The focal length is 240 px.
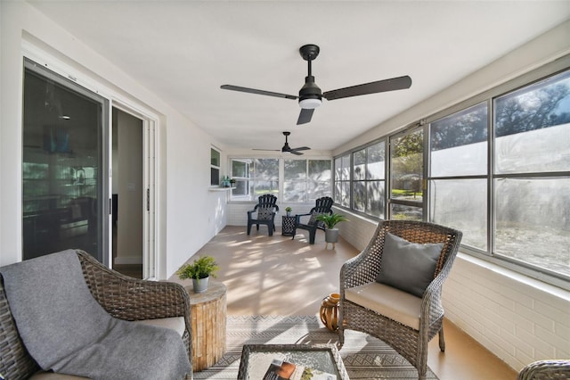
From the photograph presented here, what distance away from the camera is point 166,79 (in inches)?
95.7

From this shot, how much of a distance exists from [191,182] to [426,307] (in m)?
3.78

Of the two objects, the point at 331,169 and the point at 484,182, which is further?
the point at 331,169

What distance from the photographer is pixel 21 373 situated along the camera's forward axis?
40.2 inches

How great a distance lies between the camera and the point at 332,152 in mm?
7395

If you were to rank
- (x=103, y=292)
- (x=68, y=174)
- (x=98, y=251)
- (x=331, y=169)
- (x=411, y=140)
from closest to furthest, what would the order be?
(x=103, y=292) < (x=68, y=174) < (x=98, y=251) < (x=411, y=140) < (x=331, y=169)

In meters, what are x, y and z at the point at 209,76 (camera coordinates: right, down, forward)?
(-0.72, -1.09, 2.34)

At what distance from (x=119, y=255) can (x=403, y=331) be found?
4.06 metres

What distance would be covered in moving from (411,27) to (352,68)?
61cm

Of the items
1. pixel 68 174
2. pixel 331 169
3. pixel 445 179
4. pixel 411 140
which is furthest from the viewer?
pixel 331 169

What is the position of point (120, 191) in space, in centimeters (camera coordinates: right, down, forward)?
(-255, 2, 380)

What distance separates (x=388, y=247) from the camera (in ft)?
6.55

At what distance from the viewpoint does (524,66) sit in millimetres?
1788

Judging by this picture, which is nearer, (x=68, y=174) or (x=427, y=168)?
(x=68, y=174)

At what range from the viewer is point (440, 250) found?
1.79 metres

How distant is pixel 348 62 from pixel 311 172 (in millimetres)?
5538

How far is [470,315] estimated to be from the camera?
6.85 ft

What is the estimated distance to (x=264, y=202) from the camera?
6633mm

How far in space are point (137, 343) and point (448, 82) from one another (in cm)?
317

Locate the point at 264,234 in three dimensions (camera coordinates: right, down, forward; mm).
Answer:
(-524, 1104, 6125)

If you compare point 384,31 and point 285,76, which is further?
point 285,76

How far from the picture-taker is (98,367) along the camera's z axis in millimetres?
1029

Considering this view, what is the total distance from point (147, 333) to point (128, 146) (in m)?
3.35
